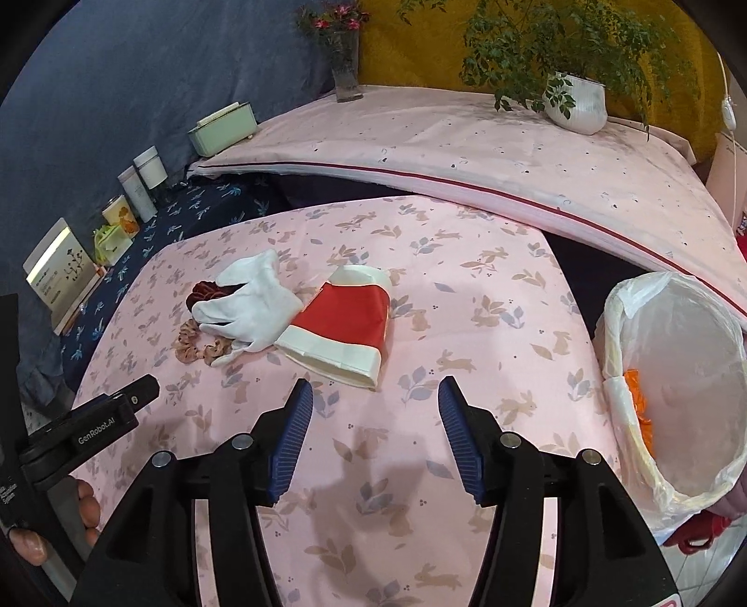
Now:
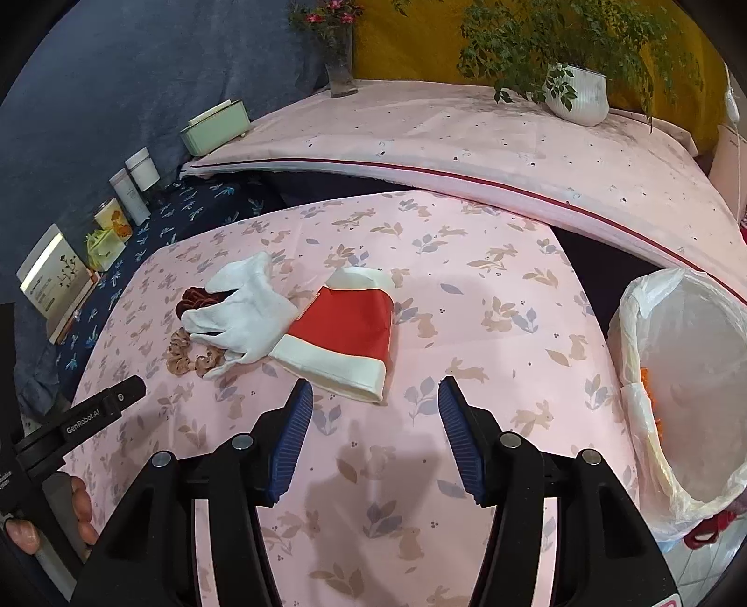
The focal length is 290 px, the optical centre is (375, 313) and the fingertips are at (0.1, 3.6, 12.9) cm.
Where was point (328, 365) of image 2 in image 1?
[329, 352]
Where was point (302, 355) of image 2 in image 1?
[305, 344]
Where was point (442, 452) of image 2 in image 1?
[432, 435]
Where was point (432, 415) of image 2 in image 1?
[422, 401]
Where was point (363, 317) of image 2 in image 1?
[362, 310]
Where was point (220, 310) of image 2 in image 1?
[229, 302]
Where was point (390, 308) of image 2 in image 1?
[386, 303]
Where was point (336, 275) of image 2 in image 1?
[338, 273]
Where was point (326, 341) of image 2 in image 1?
[327, 331]
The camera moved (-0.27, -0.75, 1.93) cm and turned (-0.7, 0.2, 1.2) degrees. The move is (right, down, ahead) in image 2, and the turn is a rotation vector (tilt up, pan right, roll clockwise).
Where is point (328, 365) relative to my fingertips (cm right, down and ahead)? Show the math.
In image 1: (329, 352)
Lens distortion: small
Corrected for the turn = (329, 352) rotated by (0.7, -0.2, -1.2) degrees = (329, 349)
Shift in y = 349 − 365 = -16 px
Pixels from centre = 349 − 313 = 36 px
Depth = (focal length × move down − pixels from centre × move ahead) ÷ shift = (290 × (-0.75) − 36 × 1.93) ÷ (-16) = (-217.5 − 69.48) ÷ (-16) = -286.98 ÷ (-16) = 17.9 cm
Right of the camera = (x − centre x) × depth ÷ focal length = (328 − 375) × 17.9 ÷ 290 = -2.9 cm
Down from the camera = (y − centre y) × depth ÷ focal length = (365 − 313) × 17.9 ÷ 290 = 3.2 cm
Offset = (right, down, depth) − fingertips = (-2.9, 3.2, 17.9) − (0.1, 3.6, 12.9) = (-3.0, -0.4, 5.0) cm
Between the fingers? no
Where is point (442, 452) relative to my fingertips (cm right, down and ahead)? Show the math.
In image 1: (432, 435)
Lens distortion: too large to triangulate
Depth by eye ≈ 15.9 cm
Right of the camera ≈ 4.1 cm
Down from the camera ≈ 8.4 cm
Offset = (right, down, depth) − fingertips = (4.1, 8.4, 15.9) − (0.1, 3.6, 12.9) = (4.0, 4.8, 3.0) cm
Between the fingers? no
